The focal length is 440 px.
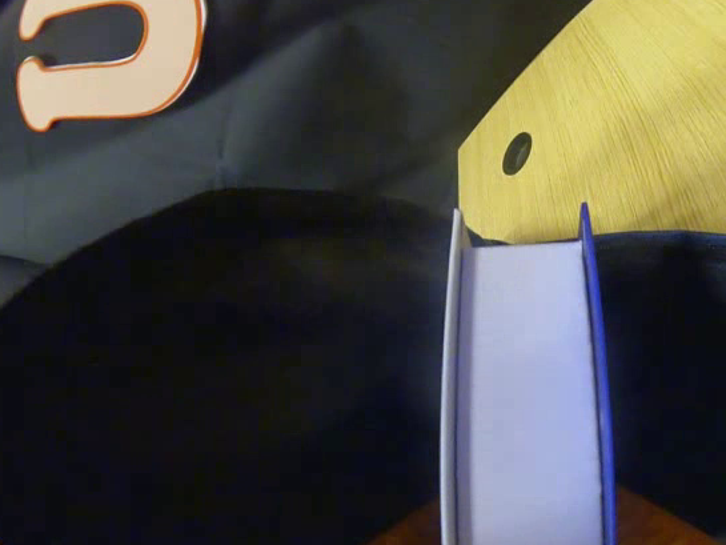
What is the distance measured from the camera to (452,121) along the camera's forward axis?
51.3 cm

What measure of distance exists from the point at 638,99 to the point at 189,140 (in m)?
0.480

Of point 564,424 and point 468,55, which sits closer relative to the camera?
point 564,424

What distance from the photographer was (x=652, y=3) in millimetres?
252

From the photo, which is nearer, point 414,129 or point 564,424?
point 564,424

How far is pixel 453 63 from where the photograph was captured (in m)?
0.432

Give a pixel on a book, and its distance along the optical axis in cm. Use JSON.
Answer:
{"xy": [524, 451], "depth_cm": 8.7}

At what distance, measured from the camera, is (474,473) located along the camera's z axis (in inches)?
3.50

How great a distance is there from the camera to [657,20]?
24.6 centimetres

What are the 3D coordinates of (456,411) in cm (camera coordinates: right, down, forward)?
(2.2, 3.9, 9.9)

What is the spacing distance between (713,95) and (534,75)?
26.4 cm

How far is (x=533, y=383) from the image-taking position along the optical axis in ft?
0.313

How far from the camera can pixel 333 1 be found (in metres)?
0.349

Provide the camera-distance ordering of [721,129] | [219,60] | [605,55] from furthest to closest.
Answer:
1. [219,60]
2. [605,55]
3. [721,129]

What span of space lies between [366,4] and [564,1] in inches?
8.64

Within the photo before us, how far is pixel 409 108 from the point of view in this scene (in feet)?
1.603

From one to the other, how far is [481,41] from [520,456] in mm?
475

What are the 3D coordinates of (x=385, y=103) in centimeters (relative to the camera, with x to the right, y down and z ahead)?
(1.3, -22.8, 47.7)
